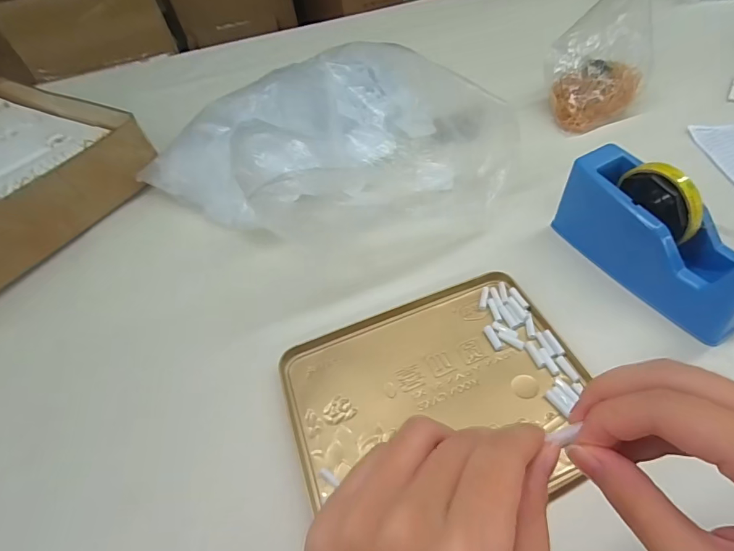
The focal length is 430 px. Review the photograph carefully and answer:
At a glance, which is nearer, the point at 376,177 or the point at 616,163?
the point at 616,163

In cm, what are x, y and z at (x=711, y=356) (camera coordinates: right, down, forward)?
(31.3, 7.3, 35.5)

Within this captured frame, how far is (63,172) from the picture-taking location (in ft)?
1.855

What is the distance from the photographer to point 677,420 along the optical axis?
0.412 ft

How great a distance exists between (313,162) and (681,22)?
0.848m

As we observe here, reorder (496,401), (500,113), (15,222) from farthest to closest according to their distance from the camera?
1. (15,222)
2. (500,113)
3. (496,401)

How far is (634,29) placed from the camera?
57.1 centimetres

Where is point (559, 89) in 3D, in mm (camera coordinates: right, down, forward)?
(299, -286, 628)

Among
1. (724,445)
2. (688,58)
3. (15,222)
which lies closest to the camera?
(724,445)

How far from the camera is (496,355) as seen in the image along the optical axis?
0.388 meters

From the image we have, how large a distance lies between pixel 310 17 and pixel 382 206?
6.105 feet

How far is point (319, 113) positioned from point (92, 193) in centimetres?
31.5

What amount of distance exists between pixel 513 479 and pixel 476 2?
55.28 inches

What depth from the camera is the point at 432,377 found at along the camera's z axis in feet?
1.264

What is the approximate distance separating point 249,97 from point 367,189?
0.214 meters

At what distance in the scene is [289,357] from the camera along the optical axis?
0.415 m

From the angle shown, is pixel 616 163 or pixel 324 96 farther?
pixel 324 96

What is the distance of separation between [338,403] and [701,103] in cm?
70.7

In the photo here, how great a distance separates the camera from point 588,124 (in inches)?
23.86

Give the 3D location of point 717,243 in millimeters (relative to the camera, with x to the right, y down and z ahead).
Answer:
(329, -30, 367)

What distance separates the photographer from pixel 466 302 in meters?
0.430

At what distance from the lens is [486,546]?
0.105m

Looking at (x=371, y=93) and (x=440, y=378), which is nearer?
(x=440, y=378)
